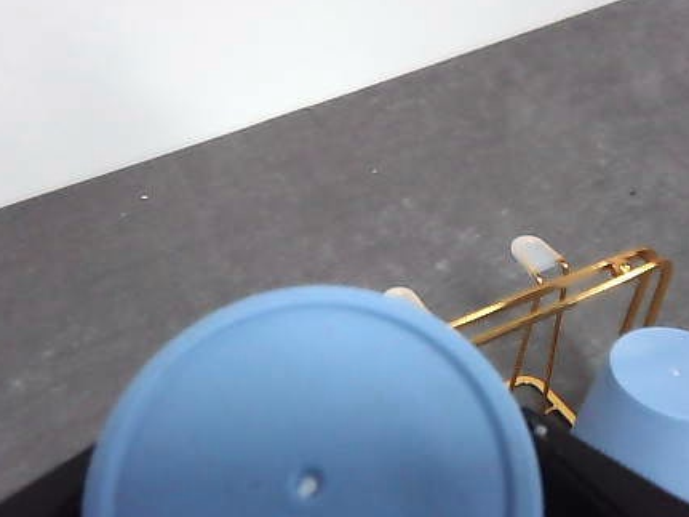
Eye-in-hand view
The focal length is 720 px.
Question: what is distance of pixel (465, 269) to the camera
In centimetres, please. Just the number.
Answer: 58.8

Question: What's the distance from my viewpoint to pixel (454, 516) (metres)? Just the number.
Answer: 0.089

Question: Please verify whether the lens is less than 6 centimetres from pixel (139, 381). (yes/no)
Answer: No.

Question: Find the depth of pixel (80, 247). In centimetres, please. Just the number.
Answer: 63.8

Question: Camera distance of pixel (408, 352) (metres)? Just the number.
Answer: 0.100

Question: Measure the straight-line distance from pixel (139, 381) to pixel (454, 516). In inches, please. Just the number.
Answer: 1.8

